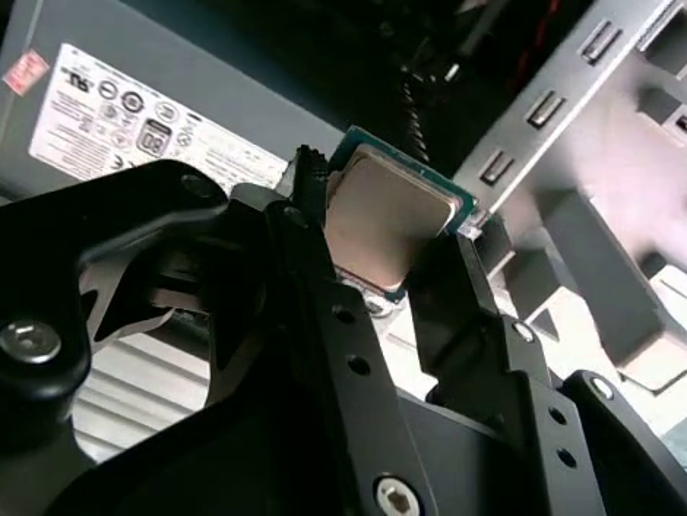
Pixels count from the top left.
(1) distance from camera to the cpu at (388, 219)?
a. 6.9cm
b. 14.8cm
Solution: b. 14.8cm
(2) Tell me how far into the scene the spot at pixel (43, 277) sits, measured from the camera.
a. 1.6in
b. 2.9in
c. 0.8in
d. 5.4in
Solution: b. 2.9in
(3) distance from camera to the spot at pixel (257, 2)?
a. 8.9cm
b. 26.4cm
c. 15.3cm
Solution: b. 26.4cm
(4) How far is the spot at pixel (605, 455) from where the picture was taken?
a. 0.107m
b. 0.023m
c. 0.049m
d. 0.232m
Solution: a. 0.107m
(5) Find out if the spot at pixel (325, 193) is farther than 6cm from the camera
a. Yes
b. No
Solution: a. Yes
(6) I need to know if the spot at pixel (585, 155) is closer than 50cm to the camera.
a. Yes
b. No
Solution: a. Yes
